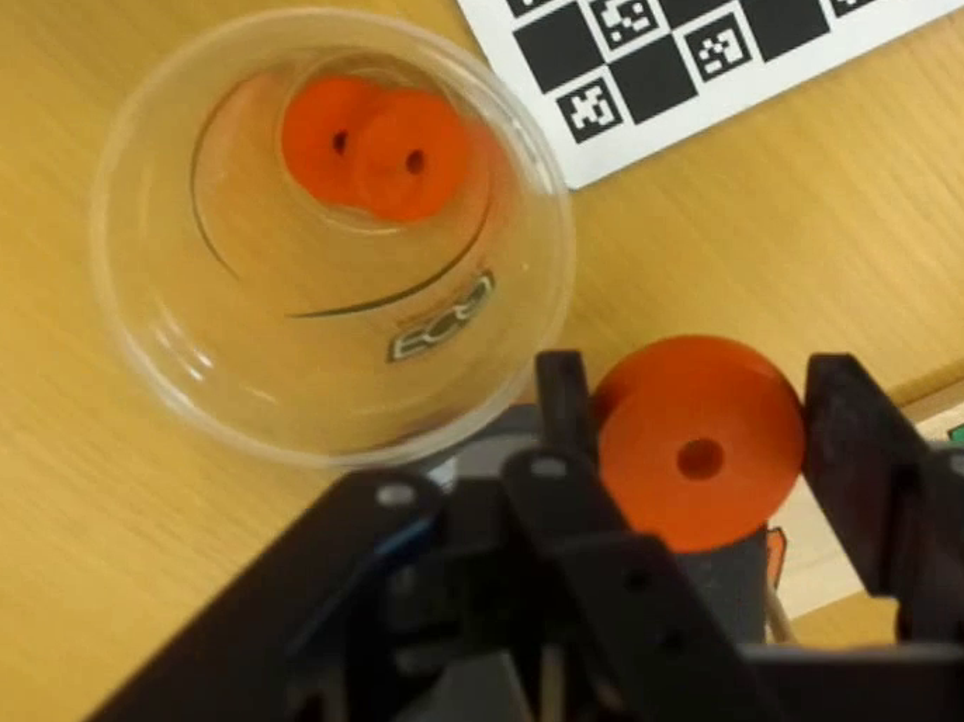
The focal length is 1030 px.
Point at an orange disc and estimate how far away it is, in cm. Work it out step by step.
Pixel: (721, 405)
Opposite edges: (690, 334), (713, 549)
Apparent size = √((713 - 690)² + (549 - 334)²) = 216 px
Physical size ≈ 3.7 cm
Distance from the camera = focal length · physical size / apparent size = 1030 · 3.7 / 216 = 17.6 cm
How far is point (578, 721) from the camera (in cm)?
8.9
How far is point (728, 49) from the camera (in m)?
0.292
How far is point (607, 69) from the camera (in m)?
0.294
